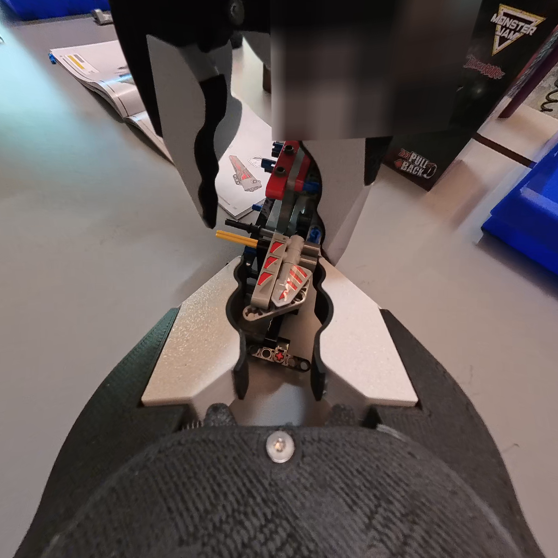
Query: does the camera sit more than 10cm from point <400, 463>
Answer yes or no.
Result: No.
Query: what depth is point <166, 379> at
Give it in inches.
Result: I'd say 2.6in.
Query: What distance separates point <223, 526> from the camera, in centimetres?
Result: The camera is 4.0cm from point <223, 526>.
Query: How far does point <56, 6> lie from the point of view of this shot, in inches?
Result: It's about 14.7in away.
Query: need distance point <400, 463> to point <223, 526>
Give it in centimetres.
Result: ~3.4cm
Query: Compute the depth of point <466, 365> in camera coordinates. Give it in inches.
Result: Close to 6.7in.
